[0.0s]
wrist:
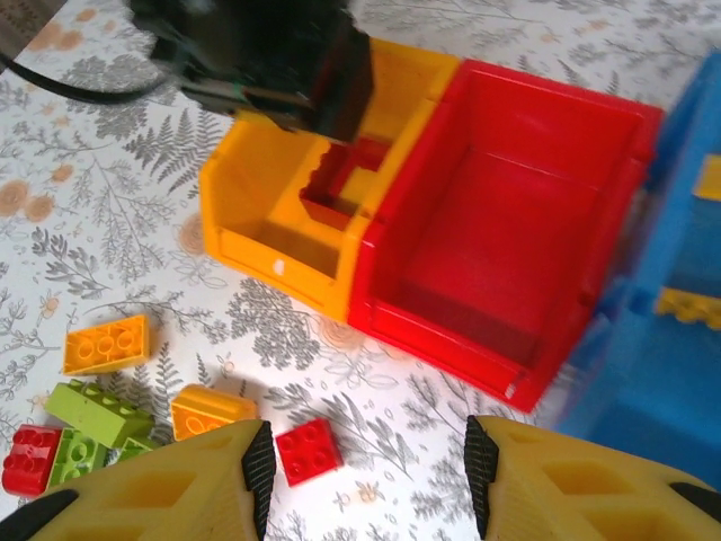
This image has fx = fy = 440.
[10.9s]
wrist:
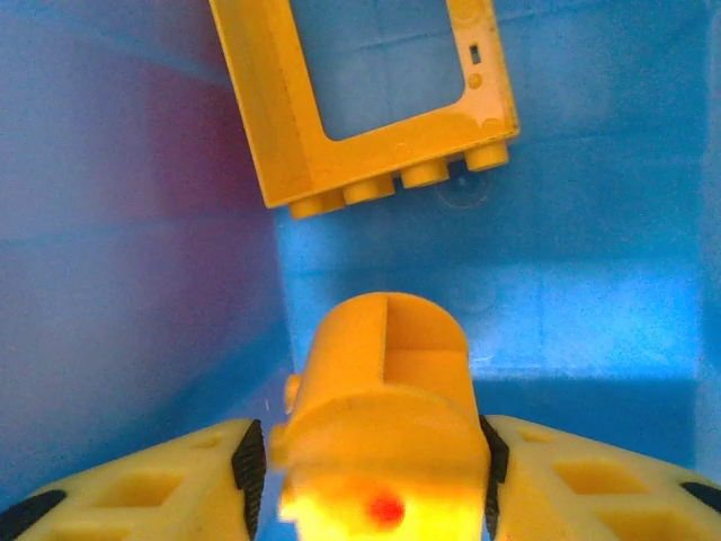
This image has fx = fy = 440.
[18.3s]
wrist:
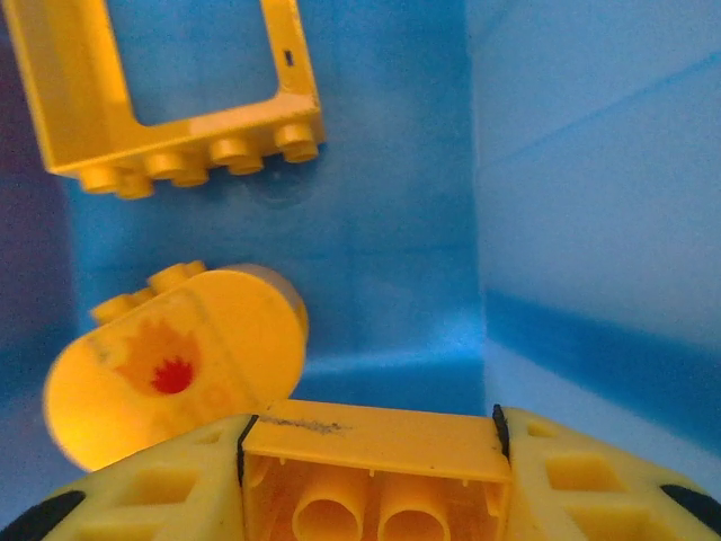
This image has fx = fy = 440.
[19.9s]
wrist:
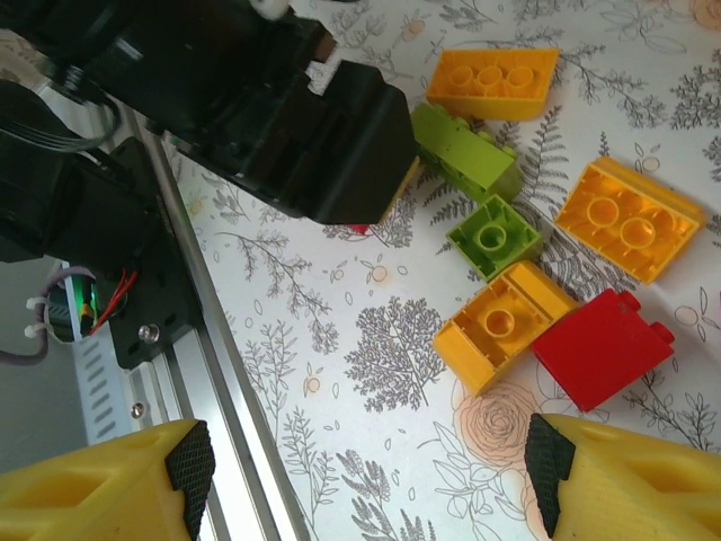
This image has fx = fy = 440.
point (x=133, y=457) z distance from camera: 0.072 m.
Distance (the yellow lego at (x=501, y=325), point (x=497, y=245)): 0.039 m.
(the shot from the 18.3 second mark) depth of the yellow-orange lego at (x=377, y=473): 0.076 m.
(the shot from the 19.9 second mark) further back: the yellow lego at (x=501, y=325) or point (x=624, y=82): Point (x=624, y=82).
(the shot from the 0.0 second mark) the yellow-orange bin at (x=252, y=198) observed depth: 0.328 m.
